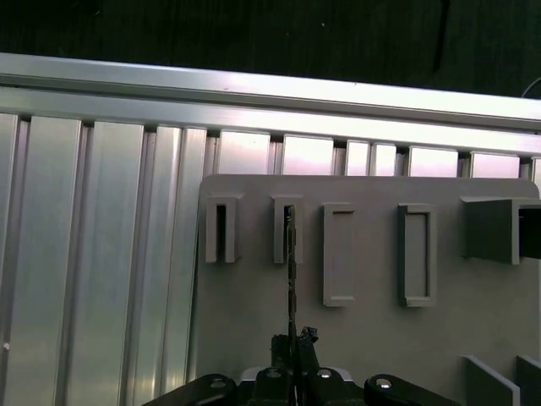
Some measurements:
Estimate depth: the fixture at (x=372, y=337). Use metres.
Its depth is about 0.200m.

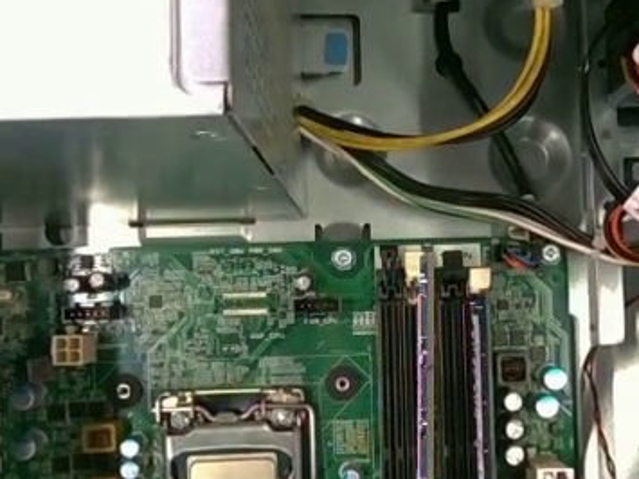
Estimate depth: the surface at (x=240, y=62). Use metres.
Its depth is about 0.121m.

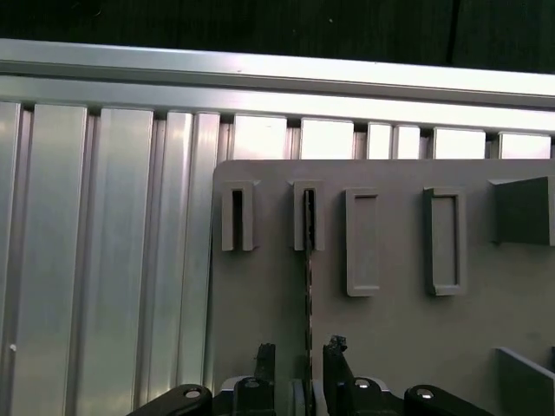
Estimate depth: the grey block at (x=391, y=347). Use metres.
Its depth is about 0.194m.

